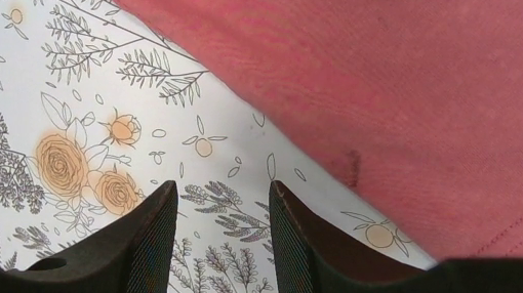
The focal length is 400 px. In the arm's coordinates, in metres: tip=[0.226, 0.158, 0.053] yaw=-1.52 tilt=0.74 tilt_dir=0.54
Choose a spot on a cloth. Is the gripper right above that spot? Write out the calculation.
Cloth: pixel (374, 15)
Where the gripper would land: (259, 159)
Gap right in the image ≈ 0.046 m
Gap up in the image ≈ 0.063 m
Image right, in the arm's axes = (cos(yaw), sin(yaw)) = (cos(-1.52), sin(-1.52)) = (0.051, -0.999)
Image up, in the arm's axes = (-sin(yaw), cos(yaw)) = (0.999, 0.051)
Move = gap right × image right + gap up × image up = 0.046 × (0.051, -0.999) + 0.063 × (0.999, 0.051) = (0.065, -0.043) m
New position = tip + move = (0.226, 0.158) + (0.065, -0.043) = (0.291, 0.115) m
Length of the move = √(0.065² + (-0.043)²) = 0.078 m
Lined up (within 0.02 m)? 0.078 ≥ 0.02, so no
